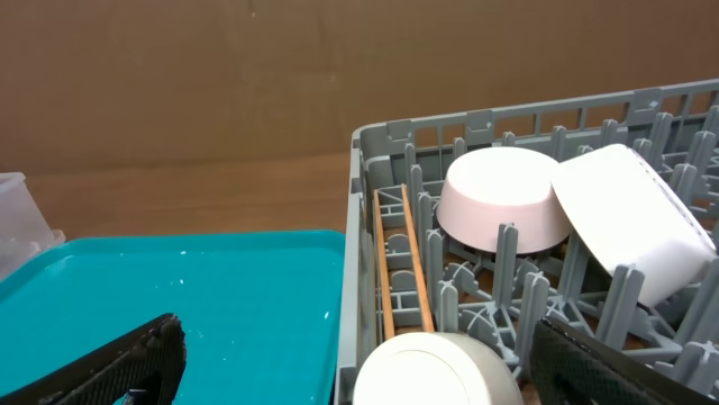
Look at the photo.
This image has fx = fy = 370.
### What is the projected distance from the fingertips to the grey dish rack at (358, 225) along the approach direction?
About 159 millimetres

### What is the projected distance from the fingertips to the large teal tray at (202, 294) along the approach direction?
About 224 millimetres

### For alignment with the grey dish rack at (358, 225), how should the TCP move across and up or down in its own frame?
Right 1 millimetre; down 53 millimetres

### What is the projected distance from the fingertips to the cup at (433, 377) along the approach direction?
About 27 millimetres

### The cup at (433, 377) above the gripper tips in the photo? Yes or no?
No

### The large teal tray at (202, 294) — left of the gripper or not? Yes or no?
Yes

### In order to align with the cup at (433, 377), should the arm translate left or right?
Right

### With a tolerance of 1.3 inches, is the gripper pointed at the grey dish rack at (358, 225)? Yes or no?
No

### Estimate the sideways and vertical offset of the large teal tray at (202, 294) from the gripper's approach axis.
Left 157 millimetres; down 168 millimetres

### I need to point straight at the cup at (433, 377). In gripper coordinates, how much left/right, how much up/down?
Right 29 millimetres; down 48 millimetres

